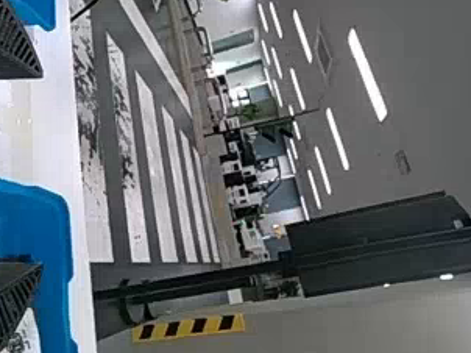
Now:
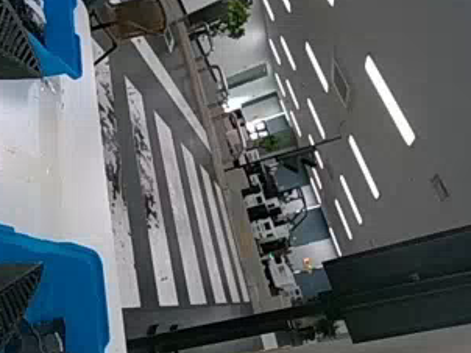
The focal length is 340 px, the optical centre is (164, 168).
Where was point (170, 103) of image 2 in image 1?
[153, 64]
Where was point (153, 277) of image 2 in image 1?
[127, 234]
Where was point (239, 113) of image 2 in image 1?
[222, 79]
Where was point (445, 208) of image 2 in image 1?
[405, 182]
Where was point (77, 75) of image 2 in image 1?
[50, 27]
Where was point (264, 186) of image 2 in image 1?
[242, 154]
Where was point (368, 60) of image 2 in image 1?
[352, 33]
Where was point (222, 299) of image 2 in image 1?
[193, 258]
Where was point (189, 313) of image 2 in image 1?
[161, 270]
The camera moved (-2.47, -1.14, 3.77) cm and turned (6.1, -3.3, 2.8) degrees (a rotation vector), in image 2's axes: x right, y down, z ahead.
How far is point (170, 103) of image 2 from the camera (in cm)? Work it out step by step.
In image 1: (153, 64)
Lens distortion: small
Corrected for the turn = (153, 64) rotated by (-6.1, 3.3, -2.8) degrees = (169, 103)
Disparity in x = 169 − 170 = -1 px, too small to triangulate
Depth ≈ 516.8 cm
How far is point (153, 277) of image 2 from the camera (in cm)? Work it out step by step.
In image 1: (127, 234)
Lens distortion: small
Corrected for the turn = (127, 234) rotated by (-6.1, 3.3, -2.8) degrees = (150, 273)
Disparity in y = 273 − 277 = -4 px, too small to triangulate
Depth ≈ 264.7 cm
